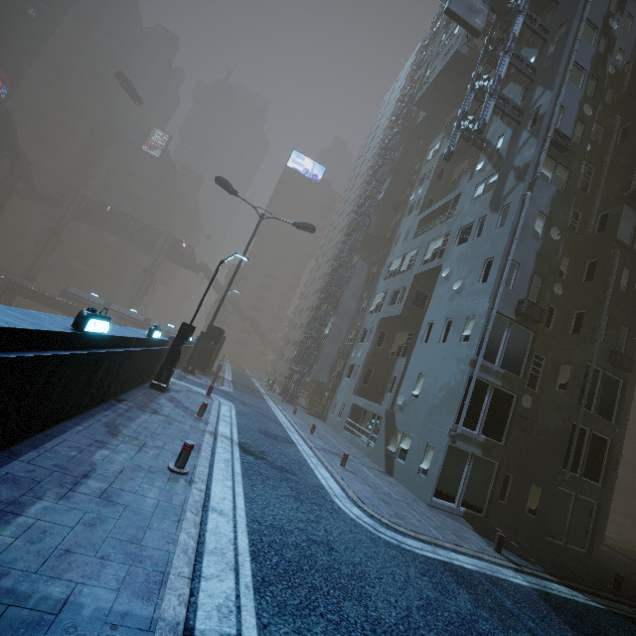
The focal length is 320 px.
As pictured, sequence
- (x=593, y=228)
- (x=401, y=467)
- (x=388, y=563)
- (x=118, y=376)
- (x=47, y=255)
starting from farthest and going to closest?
(x=47, y=255) → (x=593, y=228) → (x=401, y=467) → (x=118, y=376) → (x=388, y=563)

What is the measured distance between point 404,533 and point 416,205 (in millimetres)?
24687

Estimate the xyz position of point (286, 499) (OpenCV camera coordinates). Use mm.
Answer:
(-752, 4355, 7637)

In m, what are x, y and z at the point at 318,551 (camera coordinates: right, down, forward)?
(0.01, 4.32, 5.89)

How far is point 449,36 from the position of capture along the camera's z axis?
93.6 ft

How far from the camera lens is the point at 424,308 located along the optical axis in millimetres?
21797

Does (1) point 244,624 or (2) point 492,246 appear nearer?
(1) point 244,624

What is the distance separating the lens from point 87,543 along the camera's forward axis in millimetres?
3910

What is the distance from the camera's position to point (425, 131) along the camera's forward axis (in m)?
32.2

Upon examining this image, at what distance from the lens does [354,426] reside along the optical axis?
72.6ft

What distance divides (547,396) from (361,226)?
2231cm

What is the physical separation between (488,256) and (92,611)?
668 inches

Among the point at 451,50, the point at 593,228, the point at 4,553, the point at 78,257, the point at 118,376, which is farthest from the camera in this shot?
the point at 78,257

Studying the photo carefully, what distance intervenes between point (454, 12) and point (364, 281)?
19354mm

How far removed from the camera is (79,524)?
416cm

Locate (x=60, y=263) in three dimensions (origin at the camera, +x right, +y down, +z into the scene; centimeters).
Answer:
(-5499, -1155, 6781)

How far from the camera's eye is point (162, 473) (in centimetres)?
642

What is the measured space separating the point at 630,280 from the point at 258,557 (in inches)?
844

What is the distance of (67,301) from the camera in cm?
4928

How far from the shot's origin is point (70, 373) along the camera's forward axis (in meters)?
6.16

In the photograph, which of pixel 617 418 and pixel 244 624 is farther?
pixel 617 418

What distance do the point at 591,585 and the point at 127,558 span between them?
47.7 feet
